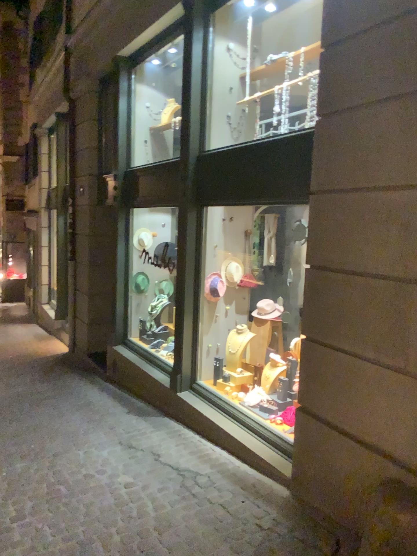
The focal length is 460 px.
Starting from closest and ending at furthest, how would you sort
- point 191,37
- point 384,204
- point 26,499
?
point 384,204, point 26,499, point 191,37

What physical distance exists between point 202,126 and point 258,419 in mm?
2748

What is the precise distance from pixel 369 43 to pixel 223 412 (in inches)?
123

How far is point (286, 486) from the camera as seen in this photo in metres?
3.16

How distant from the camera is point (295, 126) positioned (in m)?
3.76

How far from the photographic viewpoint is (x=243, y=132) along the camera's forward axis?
187 inches

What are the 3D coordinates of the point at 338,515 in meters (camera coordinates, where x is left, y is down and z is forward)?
(-0.78, 1.45, 2.74)

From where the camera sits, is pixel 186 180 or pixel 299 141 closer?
pixel 299 141

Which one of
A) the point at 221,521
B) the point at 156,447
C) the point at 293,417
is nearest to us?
the point at 221,521

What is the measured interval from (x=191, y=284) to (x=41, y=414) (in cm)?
204

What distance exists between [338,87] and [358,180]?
0.59 meters

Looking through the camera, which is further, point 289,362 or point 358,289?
point 289,362

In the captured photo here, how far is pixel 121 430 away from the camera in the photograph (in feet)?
14.1

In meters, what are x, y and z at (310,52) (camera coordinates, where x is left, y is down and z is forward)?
(-0.83, -1.78, 3.74)

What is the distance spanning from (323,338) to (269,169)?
1.41 metres

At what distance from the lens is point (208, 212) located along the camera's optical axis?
466 centimetres

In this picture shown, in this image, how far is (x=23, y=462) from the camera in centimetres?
367

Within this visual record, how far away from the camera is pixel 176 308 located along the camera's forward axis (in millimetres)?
4645

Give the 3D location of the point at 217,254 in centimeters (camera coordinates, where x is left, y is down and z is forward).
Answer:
(-10, -18, 479)

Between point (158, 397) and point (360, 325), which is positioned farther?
point (158, 397)

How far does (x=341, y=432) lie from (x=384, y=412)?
383mm

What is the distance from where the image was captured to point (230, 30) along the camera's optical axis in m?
4.56

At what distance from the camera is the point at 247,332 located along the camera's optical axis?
15.5ft
